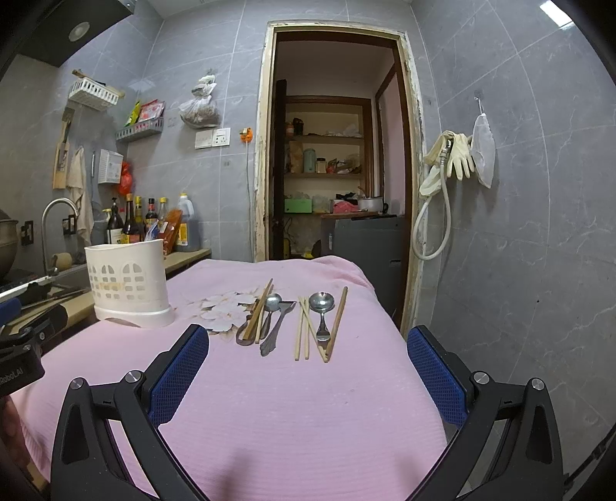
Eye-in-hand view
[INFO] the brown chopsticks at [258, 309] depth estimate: 38 cm
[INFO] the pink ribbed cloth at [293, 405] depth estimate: 18 cm
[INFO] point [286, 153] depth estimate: 214 cm
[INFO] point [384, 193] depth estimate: 197 cm
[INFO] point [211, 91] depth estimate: 81 cm
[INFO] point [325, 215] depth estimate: 163 cm
